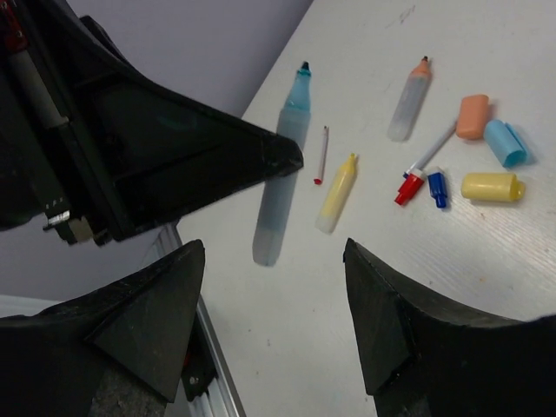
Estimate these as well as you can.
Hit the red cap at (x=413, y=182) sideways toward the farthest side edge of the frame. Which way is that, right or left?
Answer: left
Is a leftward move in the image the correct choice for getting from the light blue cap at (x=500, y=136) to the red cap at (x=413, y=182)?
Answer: yes
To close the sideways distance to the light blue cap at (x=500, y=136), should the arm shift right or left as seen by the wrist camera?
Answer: right
